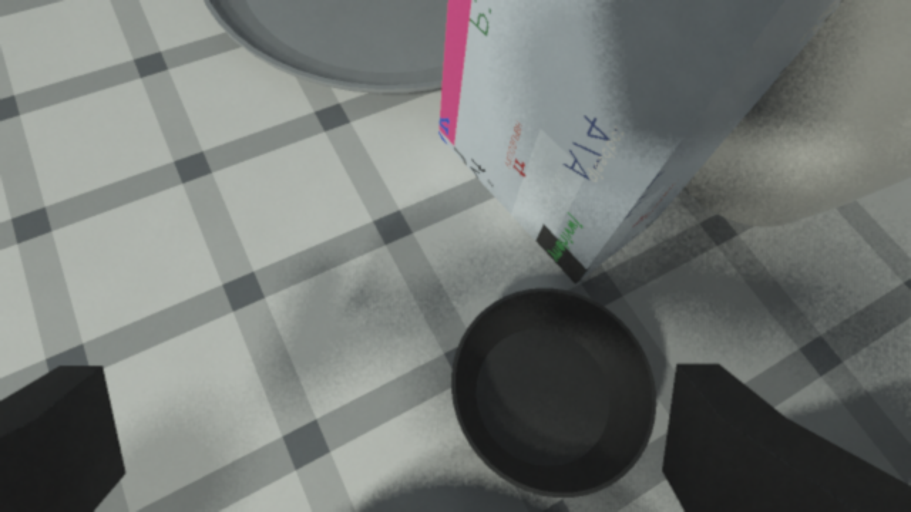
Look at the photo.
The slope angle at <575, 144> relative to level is 90°.
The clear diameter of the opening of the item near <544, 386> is 5.2 centimeters.
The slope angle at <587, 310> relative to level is 67°.
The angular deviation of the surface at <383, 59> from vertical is 90°.
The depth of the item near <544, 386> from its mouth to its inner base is 1.3 centimeters.
